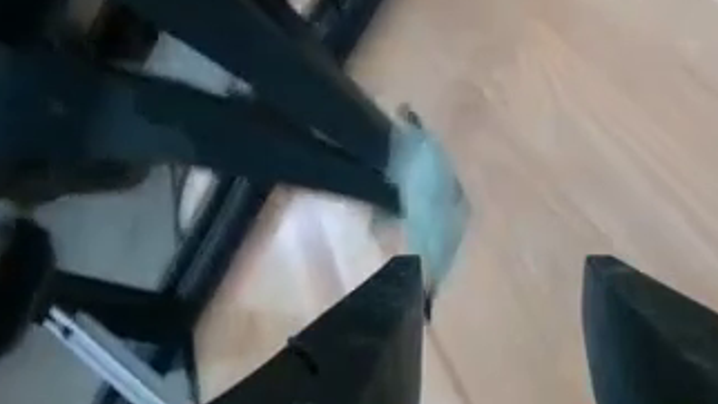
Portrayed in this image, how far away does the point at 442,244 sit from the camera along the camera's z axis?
12.2 cm

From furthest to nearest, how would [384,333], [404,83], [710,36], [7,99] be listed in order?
[404,83] → [710,36] → [7,99] → [384,333]

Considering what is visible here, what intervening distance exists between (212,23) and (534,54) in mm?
234

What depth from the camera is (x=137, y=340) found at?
58.9 centimetres

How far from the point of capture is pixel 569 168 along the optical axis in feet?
0.965

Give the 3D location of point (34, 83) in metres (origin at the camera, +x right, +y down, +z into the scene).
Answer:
(-0.057, -0.021, 0.133)

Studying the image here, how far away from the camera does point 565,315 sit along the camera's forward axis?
0.275 m

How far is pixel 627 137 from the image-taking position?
10.68 inches

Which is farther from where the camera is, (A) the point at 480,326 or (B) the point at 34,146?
(A) the point at 480,326

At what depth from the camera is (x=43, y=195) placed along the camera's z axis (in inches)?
5.87

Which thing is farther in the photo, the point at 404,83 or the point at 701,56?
the point at 404,83

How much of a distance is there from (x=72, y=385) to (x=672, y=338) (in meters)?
0.673

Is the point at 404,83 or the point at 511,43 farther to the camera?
the point at 404,83

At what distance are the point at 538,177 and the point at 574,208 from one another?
0.028m

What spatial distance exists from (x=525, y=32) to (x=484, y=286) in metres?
0.125

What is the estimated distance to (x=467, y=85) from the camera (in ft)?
1.229

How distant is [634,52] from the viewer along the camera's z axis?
27.9 cm

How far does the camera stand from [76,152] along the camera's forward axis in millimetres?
138

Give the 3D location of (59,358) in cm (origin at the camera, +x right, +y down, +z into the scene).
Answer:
(-25.4, 13.3, 65.3)

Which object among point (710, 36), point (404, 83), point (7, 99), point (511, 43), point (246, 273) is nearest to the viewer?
point (7, 99)

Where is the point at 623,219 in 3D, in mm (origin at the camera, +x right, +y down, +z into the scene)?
(99, 7, 263)

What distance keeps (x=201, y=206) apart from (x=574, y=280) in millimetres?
389

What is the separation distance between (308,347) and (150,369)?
0.551 metres
